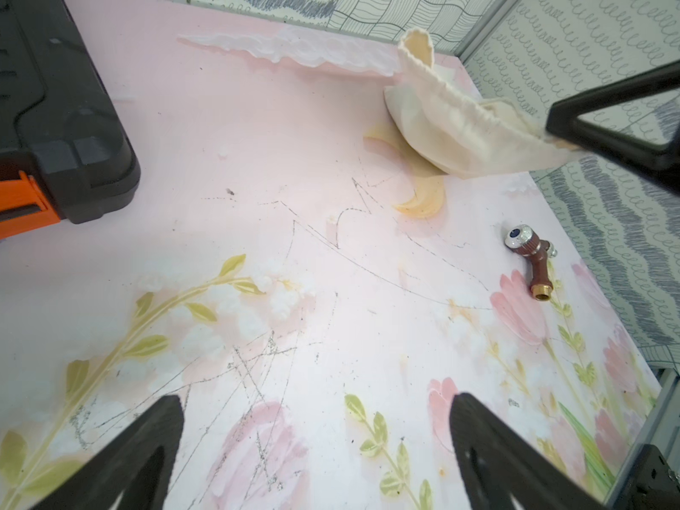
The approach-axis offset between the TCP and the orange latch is 0.099 m.
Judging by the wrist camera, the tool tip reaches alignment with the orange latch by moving up.
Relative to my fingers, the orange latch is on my left.
